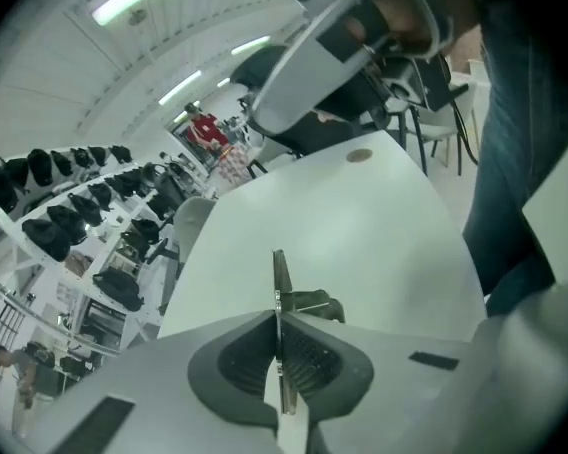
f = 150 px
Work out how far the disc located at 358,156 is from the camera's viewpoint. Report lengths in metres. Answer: 0.322 metres
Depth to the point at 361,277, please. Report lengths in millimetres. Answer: 182 millimetres
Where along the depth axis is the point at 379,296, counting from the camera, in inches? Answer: 6.2 inches
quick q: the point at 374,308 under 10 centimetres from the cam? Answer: no
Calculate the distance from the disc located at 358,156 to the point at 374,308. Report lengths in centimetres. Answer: 31.8 centimetres
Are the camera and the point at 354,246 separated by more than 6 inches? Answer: yes
